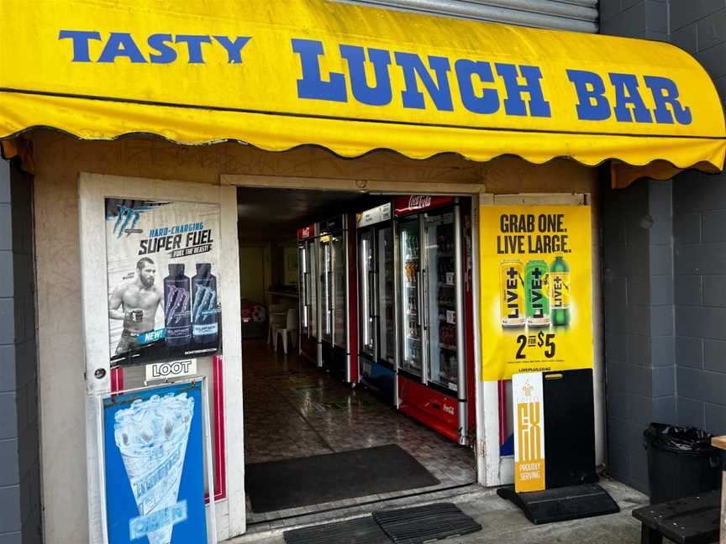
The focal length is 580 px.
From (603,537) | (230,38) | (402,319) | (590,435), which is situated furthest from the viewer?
(402,319)

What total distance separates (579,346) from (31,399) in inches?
149

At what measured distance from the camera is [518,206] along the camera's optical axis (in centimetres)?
445

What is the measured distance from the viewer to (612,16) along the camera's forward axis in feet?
15.6

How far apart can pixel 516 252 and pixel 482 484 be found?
6.05 ft

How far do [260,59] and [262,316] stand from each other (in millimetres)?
11818

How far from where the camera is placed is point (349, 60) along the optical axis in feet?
10.4

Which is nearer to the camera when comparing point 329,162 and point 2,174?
point 2,174

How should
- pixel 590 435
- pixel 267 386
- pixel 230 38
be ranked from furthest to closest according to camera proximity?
pixel 267 386
pixel 590 435
pixel 230 38

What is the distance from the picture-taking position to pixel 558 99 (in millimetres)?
3500

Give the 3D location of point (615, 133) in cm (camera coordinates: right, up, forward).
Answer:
(154, 85, 353)

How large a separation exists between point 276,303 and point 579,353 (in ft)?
33.3

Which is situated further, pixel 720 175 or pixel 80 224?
pixel 720 175

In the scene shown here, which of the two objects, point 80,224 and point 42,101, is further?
point 80,224

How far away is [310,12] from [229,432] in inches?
104

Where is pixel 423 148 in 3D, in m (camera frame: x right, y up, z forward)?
(0.33, 0.67, 3.14)

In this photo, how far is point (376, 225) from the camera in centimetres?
723

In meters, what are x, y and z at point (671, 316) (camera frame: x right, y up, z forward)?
(2.34, -0.33, 4.41)

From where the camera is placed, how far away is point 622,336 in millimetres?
4625

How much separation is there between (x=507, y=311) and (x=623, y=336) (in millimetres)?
990

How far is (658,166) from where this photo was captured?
4125 millimetres

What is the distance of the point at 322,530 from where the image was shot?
3896mm

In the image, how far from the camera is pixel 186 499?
3.41 metres
